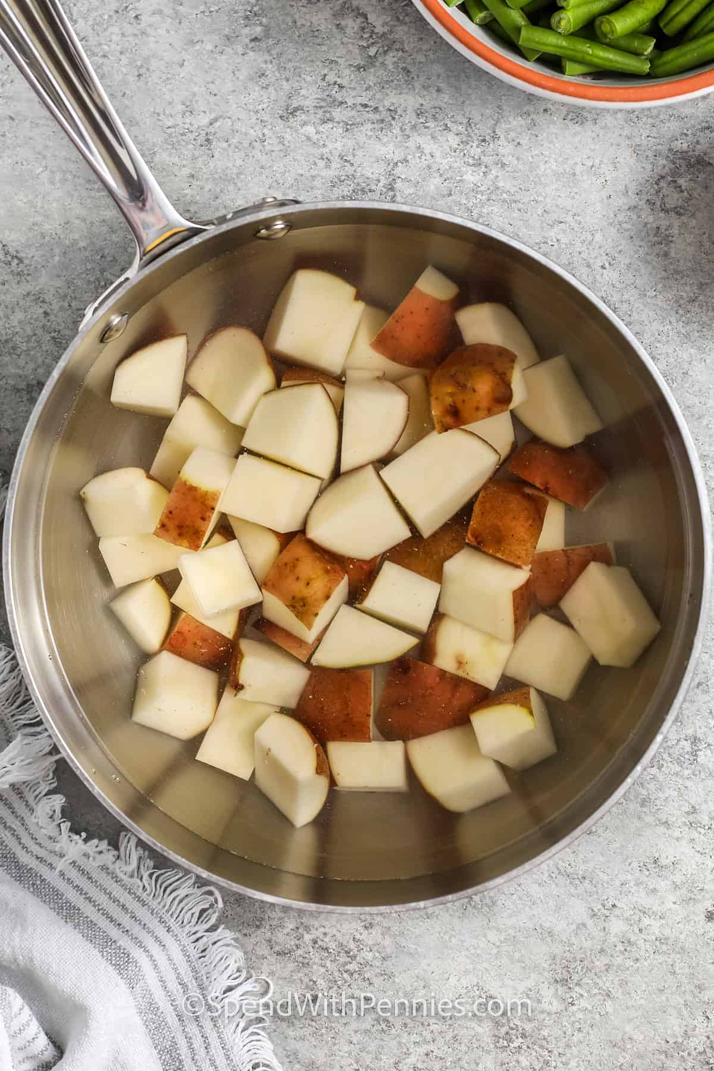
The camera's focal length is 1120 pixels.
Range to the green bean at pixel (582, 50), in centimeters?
38.6 centimeters.
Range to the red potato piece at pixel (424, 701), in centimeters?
43.8 centimeters.
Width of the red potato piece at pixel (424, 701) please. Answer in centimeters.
3.0 centimeters.
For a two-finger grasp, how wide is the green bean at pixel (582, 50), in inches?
0.3 inches.
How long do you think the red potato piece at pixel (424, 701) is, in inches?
1.7 inches.
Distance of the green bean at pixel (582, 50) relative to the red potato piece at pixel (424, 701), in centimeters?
24.3 centimeters.
